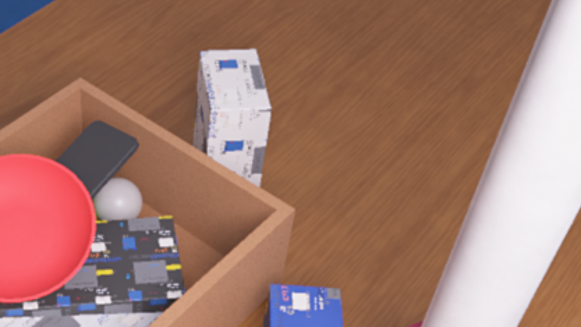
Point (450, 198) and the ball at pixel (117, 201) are forty-one centimetres apart.
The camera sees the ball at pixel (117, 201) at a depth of one hundred centimetres.
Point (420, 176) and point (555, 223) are fifty-four centimetres apart.
